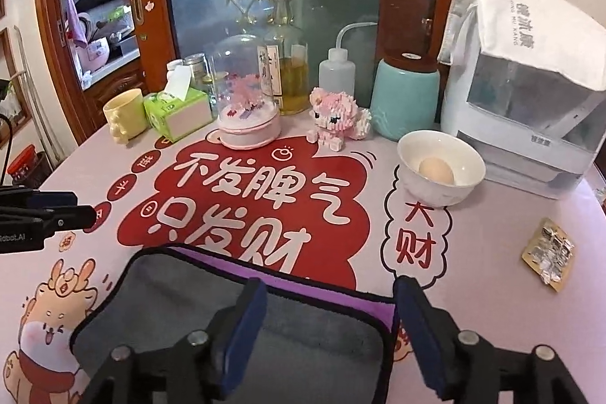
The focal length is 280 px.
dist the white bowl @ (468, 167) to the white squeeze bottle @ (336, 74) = 10.0 in
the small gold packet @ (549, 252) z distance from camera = 11.2 in
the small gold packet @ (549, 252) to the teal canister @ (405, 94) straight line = 12.1 in
